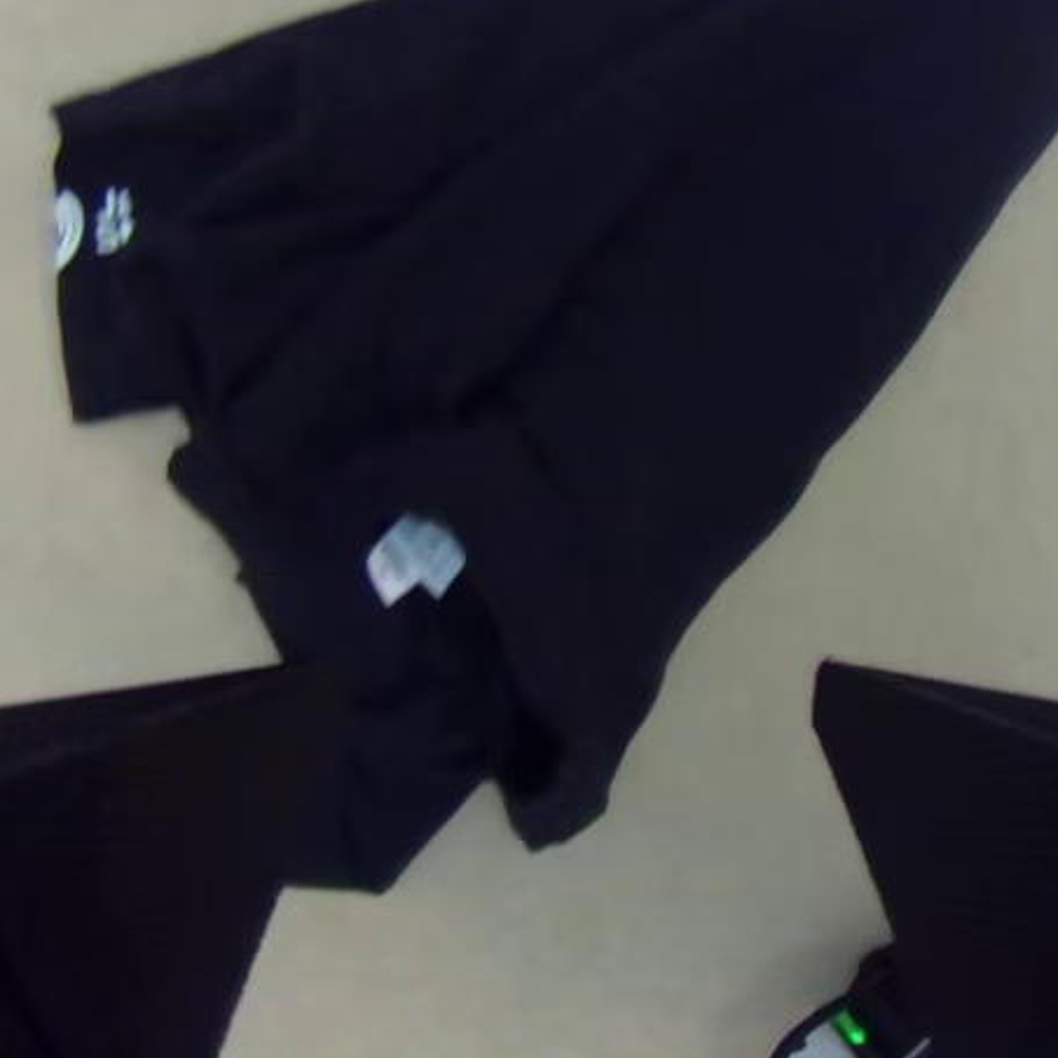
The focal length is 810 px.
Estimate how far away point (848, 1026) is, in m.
0.263
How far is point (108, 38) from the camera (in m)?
0.213
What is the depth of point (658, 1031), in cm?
26.5
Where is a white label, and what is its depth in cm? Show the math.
Position in the image: (413, 558)
Edge pixels: (382, 532), (443, 593)
Apparent size = √((443 - 382)² + (593 - 532)²) = 86 px
Real size ≈ 2.5 cm
Distance = focal length × real size / apparent size = 810 × 2.5 / 86 = 23.5 cm
